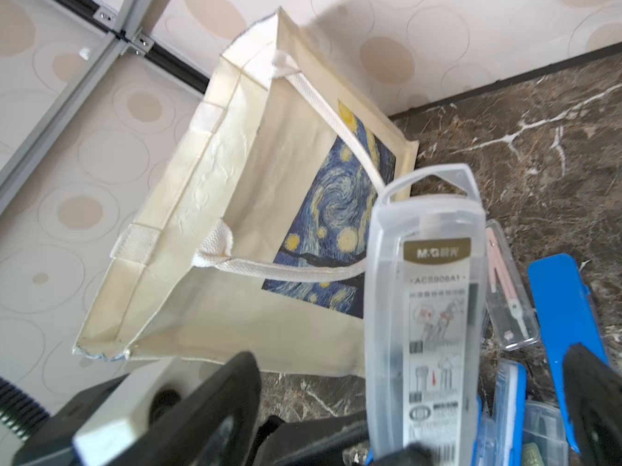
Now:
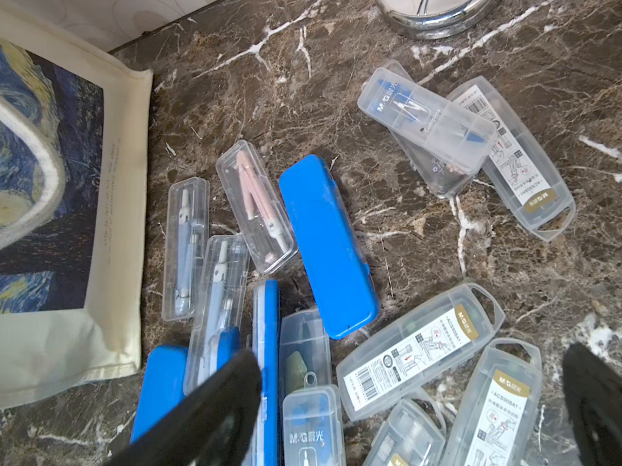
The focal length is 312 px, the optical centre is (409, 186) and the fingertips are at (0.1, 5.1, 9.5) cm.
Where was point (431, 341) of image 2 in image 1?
out of view
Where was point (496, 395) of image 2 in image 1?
out of view
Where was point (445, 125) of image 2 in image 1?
out of view
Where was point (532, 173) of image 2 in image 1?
out of view
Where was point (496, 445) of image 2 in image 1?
out of view
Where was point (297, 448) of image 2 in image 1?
out of view
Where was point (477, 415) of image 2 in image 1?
out of view
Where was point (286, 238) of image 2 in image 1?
[527, 323]
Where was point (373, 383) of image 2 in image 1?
out of view
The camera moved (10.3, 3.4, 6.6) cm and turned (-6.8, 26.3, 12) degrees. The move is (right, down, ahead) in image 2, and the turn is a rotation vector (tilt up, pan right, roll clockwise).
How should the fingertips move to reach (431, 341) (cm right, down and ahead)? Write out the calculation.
Match in image 1: out of view, so can't triangulate
Estimated depth: about 23.3 cm
Right of the camera: about 1.6 cm
Down from the camera: about 10.8 cm
Offset = (right, down, depth) - fingertips = (1.6, 10.8, 23.3) - (0.1, 5.1, 9.5) = (1.5, 5.7, 13.8) cm
Between the fingers? no
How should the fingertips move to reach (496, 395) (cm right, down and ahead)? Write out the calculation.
Match in image 1: out of view, so can't triangulate
Estimated depth: about 21.4 cm
Right of the camera: about 6.0 cm
Down from the camera: about 13.4 cm
Offset = (right, down, depth) - fingertips = (6.0, 13.4, 21.4) - (0.1, 5.1, 9.5) = (5.9, 8.3, 11.9) cm
Between the fingers? no
